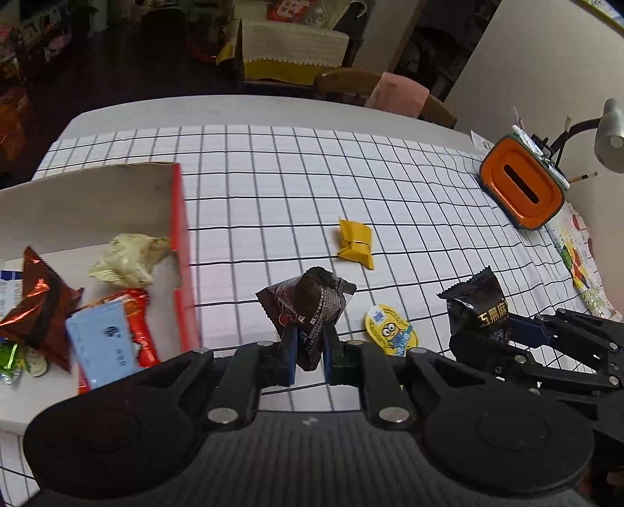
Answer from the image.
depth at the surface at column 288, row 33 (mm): 1399
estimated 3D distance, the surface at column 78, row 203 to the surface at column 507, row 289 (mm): 596
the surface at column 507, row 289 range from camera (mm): 403
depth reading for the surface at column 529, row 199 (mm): 456
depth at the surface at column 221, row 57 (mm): 1534
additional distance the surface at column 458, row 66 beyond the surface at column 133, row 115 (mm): 1883
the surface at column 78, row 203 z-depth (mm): 218
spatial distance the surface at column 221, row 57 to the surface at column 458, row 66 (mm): 2389
